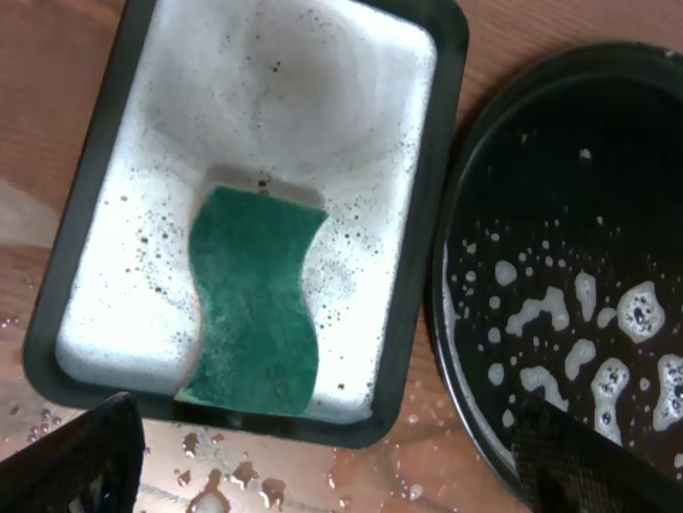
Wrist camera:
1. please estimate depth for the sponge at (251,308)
24.0 centimetres
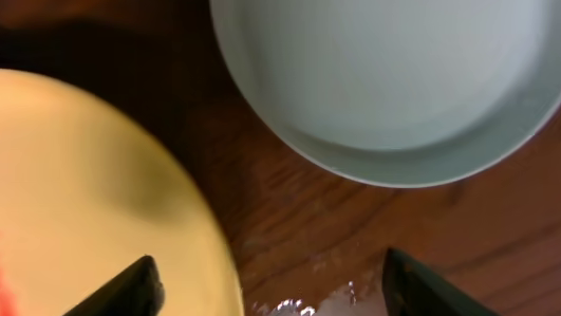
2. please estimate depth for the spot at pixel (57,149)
14.7 centimetres
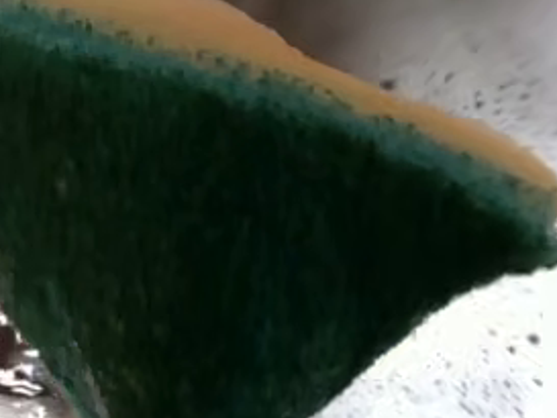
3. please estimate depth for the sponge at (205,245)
6.4 centimetres
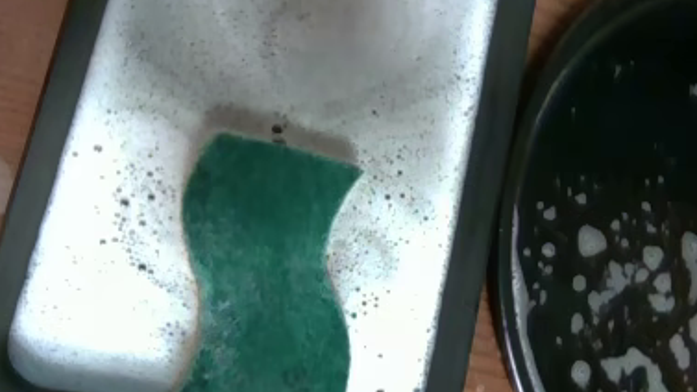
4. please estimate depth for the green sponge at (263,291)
24.0 centimetres
